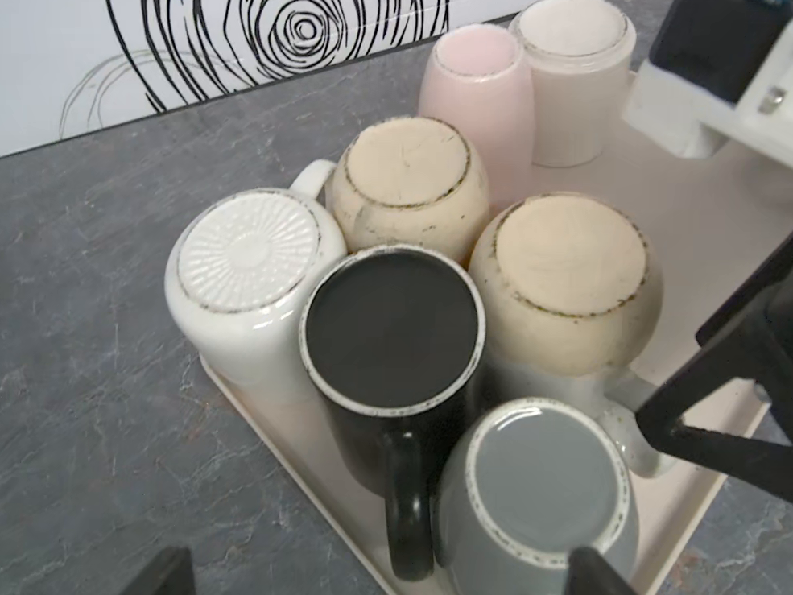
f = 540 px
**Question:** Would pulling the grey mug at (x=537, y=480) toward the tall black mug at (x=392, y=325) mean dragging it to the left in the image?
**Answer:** yes

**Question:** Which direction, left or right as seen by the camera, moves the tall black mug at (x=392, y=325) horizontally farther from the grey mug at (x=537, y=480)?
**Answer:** left

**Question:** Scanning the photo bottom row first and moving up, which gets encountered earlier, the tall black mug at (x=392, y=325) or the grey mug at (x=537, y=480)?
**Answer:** the grey mug

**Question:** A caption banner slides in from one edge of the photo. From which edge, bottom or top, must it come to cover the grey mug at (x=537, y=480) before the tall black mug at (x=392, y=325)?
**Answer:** bottom

